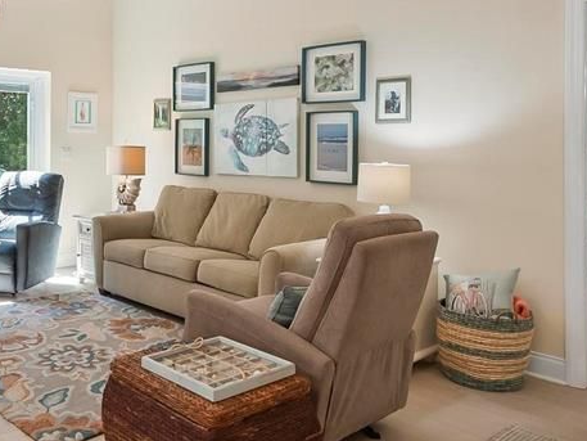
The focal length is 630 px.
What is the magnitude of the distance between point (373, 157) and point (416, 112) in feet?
1.48

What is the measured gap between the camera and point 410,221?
108 inches

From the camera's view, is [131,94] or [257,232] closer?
[257,232]

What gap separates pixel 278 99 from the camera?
5006 millimetres

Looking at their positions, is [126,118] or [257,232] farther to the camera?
[126,118]

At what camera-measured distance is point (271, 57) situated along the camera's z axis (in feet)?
16.4

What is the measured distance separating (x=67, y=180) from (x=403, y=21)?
12.2ft

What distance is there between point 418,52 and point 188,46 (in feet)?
7.58

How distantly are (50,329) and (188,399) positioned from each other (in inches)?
95.0

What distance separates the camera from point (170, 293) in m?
4.56

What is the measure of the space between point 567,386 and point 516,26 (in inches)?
78.1

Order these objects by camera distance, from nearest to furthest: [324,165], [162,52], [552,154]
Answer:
1. [552,154]
2. [324,165]
3. [162,52]

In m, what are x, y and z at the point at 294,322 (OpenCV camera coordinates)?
(-0.01, 0.39, 2.60)

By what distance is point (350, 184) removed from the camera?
465cm

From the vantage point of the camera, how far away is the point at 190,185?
5.74m

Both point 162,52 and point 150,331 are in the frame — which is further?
point 162,52

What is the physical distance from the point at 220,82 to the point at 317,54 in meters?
1.09

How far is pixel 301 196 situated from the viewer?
16.3 ft

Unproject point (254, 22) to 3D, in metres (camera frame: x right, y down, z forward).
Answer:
(-0.32, -1.65, 5.10)

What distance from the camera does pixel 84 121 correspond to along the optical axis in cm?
620

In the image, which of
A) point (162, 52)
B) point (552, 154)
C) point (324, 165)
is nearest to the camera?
point (552, 154)

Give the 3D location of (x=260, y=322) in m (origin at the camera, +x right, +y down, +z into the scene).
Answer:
(-0.15, 0.40, 2.63)

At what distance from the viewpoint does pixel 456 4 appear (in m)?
4.00
